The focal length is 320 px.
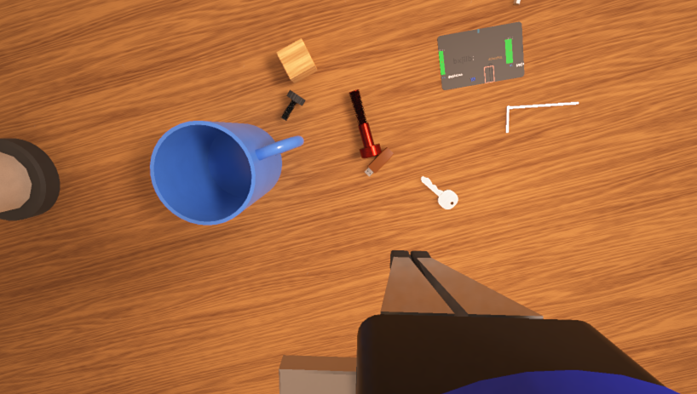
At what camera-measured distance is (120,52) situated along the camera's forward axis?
32.9 cm

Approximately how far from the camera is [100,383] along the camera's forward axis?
412 mm

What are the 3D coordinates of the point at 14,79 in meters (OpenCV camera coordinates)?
(-0.356, -0.125, 0.334)

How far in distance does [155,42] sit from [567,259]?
0.516 m

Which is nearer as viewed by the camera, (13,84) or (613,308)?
(13,84)

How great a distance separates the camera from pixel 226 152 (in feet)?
1.135

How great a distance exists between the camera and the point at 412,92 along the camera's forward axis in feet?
1.104

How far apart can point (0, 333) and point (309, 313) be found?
39.2 cm

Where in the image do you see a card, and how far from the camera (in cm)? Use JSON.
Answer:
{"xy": [480, 55], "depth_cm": 32.8}

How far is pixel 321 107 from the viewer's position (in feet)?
1.115

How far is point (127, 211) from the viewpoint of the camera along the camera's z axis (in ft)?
1.195

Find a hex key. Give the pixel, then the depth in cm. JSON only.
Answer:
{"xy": [533, 106], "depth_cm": 33.6}

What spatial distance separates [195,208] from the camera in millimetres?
281

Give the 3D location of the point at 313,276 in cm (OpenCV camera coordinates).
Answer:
(-4.3, 9.6, 38.0)

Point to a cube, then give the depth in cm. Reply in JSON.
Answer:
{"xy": [296, 60], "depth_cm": 30.4}

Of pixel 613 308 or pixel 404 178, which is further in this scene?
pixel 613 308

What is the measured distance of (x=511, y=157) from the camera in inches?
13.79

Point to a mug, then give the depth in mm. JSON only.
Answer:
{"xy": [216, 168], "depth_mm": 350}

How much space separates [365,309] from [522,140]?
0.265 metres

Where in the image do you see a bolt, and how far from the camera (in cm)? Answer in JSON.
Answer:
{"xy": [364, 128], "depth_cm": 32.7}

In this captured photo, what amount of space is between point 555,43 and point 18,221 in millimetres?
628

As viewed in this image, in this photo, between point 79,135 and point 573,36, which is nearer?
point 573,36

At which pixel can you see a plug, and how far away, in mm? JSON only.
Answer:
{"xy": [379, 162], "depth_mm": 345}
